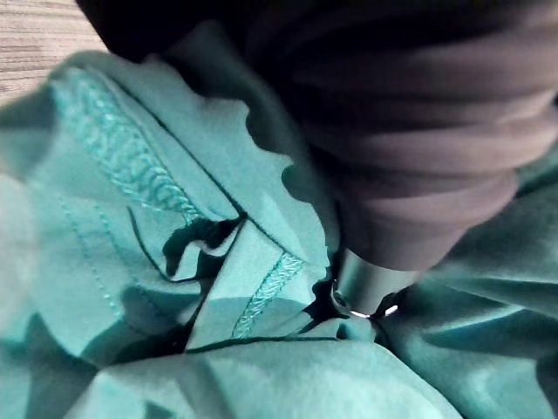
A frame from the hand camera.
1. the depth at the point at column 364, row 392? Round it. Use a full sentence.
The point at column 364, row 392 lies at roughly 8 centimetres from the camera.
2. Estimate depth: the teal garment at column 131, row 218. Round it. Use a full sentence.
The camera sees the teal garment at column 131, row 218 at a depth of 7 centimetres.
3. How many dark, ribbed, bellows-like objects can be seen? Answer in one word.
One
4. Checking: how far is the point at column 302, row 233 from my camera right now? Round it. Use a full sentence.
From where the picture was taken, the point at column 302, row 233 is about 8 centimetres away.
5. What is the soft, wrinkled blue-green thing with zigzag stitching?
A piece of fabric, probably a garment
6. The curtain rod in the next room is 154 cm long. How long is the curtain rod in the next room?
154 cm
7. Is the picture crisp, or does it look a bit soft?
It looks somewhat soft and blurry, especially on the dark ribbed part.
